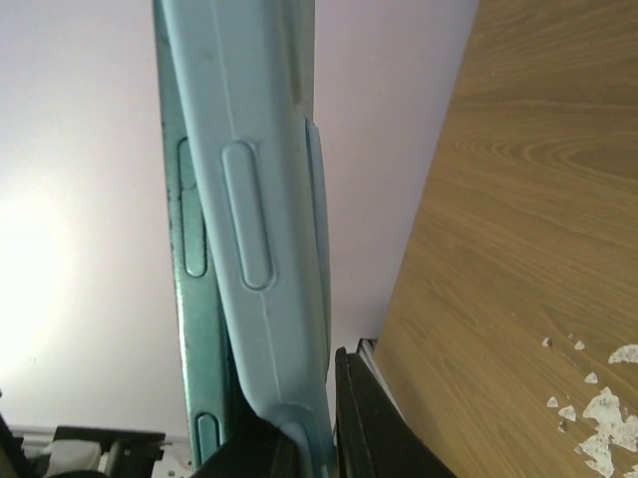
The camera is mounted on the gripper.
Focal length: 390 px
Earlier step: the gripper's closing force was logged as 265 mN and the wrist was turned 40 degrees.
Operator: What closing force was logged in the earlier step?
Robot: The logged closing force was 265 mN.
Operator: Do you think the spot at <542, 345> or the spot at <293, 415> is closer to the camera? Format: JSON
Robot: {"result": "spot at <293, 415>"}
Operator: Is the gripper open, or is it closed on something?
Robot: Closed on something
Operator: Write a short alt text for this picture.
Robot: A light blue case is held up close to the camera, with a white surface and a worn wood-grain surface behind it.
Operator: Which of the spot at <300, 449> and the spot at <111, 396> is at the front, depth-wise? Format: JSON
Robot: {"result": "spot at <300, 449>"}
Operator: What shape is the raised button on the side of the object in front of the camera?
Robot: A long, rounded oval
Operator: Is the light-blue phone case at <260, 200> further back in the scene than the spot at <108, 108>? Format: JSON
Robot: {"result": false}
